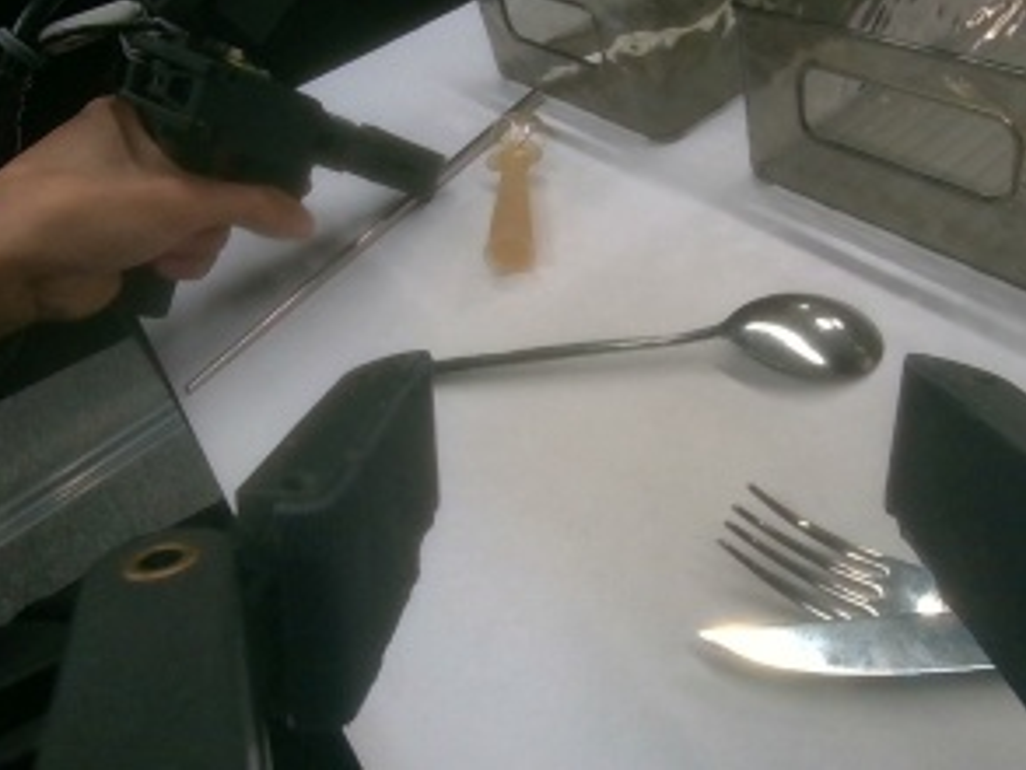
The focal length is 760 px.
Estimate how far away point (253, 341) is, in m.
0.325
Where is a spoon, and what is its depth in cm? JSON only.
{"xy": [803, 334], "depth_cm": 25.4}
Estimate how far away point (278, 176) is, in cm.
31.4
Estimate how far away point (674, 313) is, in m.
0.283
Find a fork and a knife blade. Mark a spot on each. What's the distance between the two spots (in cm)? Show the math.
Fork: pixel (838, 579), depth ≈ 19.8 cm
Knife blade: pixel (891, 645), depth ≈ 18.0 cm
Difference across the image ≈ 1.3 cm
Depth difference = 19.8 − 18.0 = 1.8 cm
Distance = √(difference across the image² + depth difference²) = √(1.3² + 1.8²) = 2.2 cm
